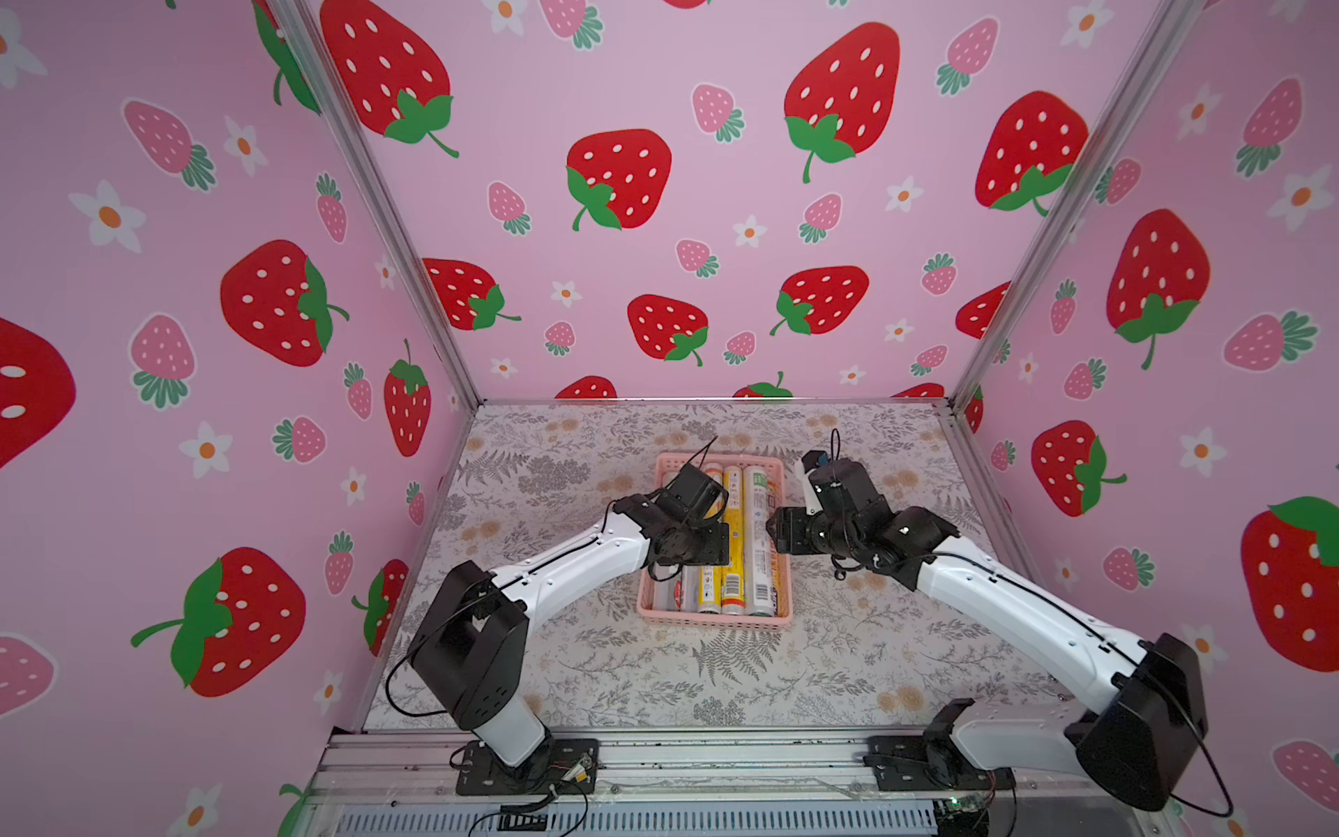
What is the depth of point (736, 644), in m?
0.872
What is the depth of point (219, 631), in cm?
59.8
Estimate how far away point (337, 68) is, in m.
0.750
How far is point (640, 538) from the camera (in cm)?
58.4
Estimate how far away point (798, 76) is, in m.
0.771
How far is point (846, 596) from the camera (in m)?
0.928
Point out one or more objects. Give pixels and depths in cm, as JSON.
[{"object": "aluminium base rail frame", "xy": [816, 782], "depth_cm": 74.2}]
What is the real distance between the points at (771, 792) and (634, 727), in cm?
22.2
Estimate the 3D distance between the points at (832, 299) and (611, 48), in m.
0.589
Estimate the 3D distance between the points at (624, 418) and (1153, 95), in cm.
105.6
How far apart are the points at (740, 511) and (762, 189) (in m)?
0.582
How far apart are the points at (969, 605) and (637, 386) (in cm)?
88.9
